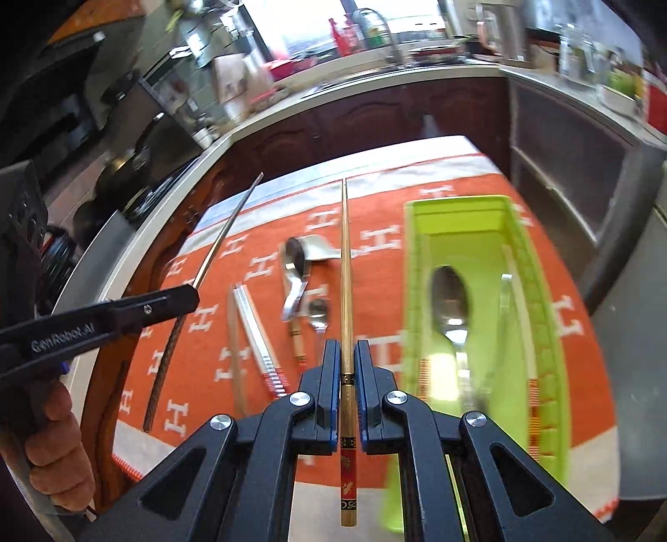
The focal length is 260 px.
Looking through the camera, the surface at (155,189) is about 0.68 m away.
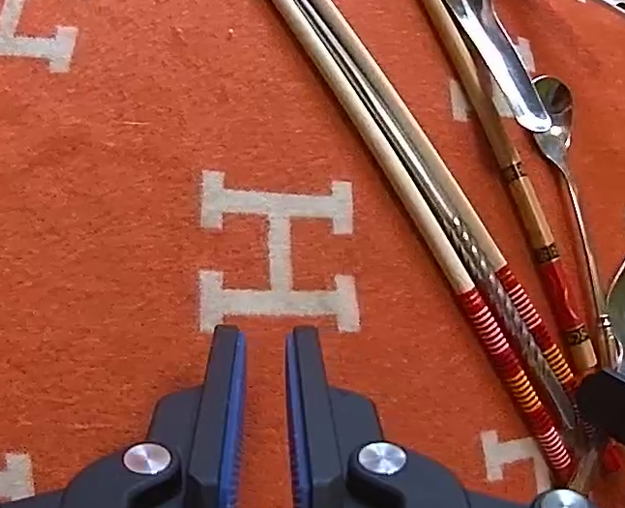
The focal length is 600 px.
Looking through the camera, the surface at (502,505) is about 0.08 m away.
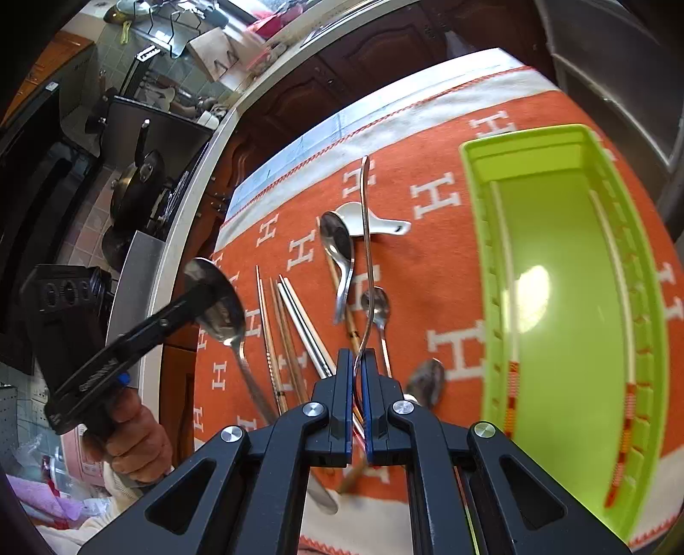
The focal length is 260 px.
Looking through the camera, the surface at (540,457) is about 0.11 m away.
